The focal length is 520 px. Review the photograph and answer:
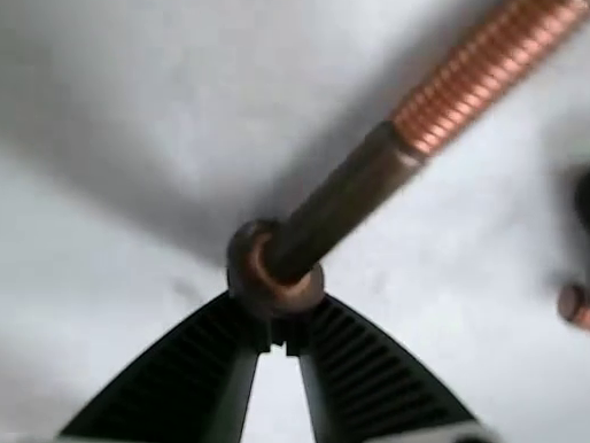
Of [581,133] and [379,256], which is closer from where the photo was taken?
[581,133]

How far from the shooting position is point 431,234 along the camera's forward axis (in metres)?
0.107

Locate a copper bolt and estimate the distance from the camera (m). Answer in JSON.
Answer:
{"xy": [424, 125], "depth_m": 0.080}

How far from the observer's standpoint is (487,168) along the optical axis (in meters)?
0.090

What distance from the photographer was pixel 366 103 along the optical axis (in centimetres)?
8.3

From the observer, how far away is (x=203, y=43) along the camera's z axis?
7.9 centimetres

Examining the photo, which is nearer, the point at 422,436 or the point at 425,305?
the point at 422,436

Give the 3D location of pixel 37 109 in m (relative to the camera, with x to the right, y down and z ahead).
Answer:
(-0.046, -0.020, 0.094)

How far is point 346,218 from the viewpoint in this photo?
0.092m

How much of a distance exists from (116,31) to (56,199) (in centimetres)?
4.7

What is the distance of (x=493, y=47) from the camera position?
0.071 metres

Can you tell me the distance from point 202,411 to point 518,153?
2.69 inches

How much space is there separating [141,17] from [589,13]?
2.45 inches

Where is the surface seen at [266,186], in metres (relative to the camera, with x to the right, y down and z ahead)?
(-0.005, -0.007, 0.101)

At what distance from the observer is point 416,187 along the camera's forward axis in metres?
0.098

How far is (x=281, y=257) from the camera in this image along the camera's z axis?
104 mm

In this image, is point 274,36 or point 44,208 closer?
point 274,36

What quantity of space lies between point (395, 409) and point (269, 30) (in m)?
0.065
